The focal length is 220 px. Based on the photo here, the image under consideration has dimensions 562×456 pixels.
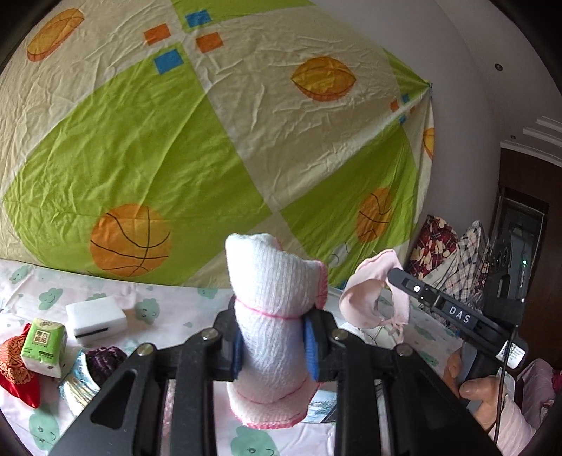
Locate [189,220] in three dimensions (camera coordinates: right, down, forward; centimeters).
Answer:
(-13.8, -3.1, 32.5)

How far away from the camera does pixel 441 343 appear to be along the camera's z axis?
36.9 cm

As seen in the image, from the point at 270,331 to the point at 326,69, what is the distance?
1.501ft

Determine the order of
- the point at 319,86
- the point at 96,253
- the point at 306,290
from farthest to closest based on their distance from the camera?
the point at 319,86
the point at 96,253
the point at 306,290

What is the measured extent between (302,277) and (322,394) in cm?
15.3

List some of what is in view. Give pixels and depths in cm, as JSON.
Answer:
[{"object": "sheet", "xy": [169, 302], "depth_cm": 32.9}]

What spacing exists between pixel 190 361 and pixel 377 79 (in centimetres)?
61.0

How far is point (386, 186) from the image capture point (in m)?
0.517

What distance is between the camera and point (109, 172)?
0.233 meters

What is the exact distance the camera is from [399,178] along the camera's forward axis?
527mm

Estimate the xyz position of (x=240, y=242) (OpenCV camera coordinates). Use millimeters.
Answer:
(-14, 1, 90)

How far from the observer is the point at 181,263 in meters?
0.364

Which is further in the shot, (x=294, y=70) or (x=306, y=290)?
(x=294, y=70)

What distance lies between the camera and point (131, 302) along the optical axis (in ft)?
0.952

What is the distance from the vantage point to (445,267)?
655 mm

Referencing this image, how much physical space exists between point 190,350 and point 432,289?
19.2 cm

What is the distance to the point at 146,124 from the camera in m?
0.235

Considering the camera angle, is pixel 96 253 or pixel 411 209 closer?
pixel 96 253
